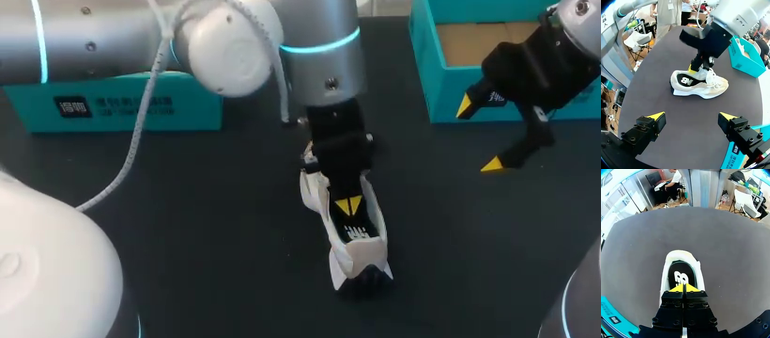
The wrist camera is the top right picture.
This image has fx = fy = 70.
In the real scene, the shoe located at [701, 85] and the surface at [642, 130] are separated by 25 cm, point to point.
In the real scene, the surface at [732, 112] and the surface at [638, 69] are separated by 64 cm, point to point.
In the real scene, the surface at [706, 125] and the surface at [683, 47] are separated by 53 cm, point to point.
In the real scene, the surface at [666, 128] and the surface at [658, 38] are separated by 117 cm, point to point.
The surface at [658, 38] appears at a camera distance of 93 cm.
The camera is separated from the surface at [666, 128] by 29 cm.
